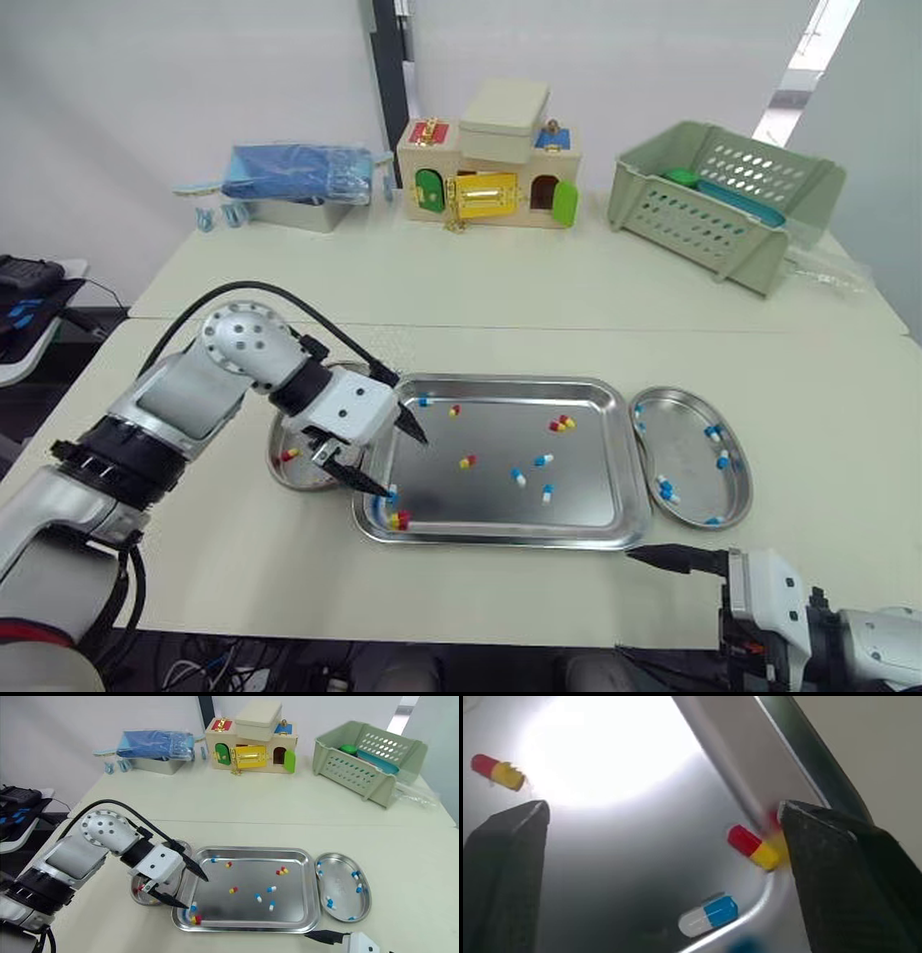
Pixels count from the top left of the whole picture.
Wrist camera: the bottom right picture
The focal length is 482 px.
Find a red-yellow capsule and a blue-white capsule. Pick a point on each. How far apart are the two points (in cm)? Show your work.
Red-yellow capsule: pixel (756, 847), depth ≈ 16.6 cm
Blue-white capsule: pixel (709, 914), depth ≈ 16.3 cm
Difference in the image plane ≈ 2.8 cm
Depth difference = 16.6 − 16.3 = 0.3 cm
Total distance = √(difference in the image plane² + depth difference²) = √(2.8² + 0.3²) = 2.8 cm
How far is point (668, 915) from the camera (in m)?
0.168
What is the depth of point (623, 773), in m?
0.179
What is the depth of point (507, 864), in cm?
7.2
